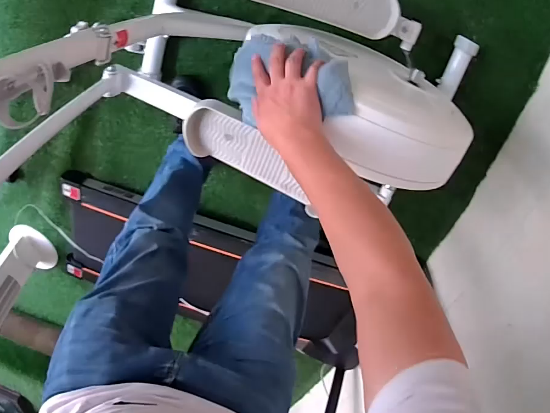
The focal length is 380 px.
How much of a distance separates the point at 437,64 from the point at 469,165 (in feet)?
1.292

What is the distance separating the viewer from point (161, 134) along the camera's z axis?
1.085 m

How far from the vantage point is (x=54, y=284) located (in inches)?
61.90

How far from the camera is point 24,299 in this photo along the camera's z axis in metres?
1.696

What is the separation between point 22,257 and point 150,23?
1.136 metres

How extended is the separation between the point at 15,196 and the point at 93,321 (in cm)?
104.5

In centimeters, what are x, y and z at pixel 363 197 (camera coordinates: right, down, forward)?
(9.9, -1.0, 41.4)

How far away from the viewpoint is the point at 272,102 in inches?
20.57

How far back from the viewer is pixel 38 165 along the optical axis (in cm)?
115.6

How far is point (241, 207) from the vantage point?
1.240m

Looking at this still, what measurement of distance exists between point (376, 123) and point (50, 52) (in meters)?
0.465

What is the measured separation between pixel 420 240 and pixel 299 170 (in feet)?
3.424

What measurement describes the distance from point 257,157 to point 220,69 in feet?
1.159

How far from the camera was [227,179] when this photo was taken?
3.950ft

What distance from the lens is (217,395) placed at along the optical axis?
20.32 inches

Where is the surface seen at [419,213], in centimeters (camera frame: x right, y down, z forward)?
(53.4, 2.7, 130.7)

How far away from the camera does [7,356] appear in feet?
4.702

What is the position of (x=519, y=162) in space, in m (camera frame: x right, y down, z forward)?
(0.776, -0.132, 0.992)
